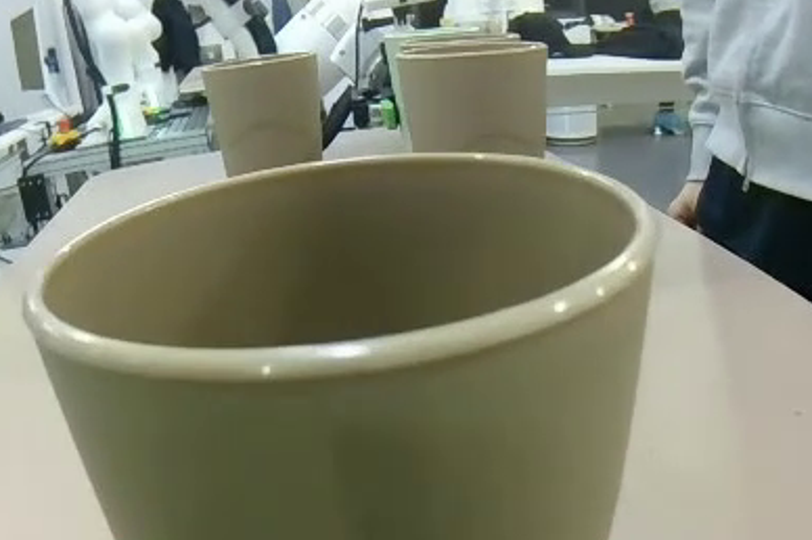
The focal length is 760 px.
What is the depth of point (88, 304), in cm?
10.6
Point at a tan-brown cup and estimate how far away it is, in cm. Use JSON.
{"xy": [346, 411], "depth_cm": 6.5}
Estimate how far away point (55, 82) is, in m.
3.15
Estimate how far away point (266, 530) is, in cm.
7.3
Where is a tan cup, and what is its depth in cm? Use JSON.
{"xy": [262, 97], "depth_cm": 51.2}
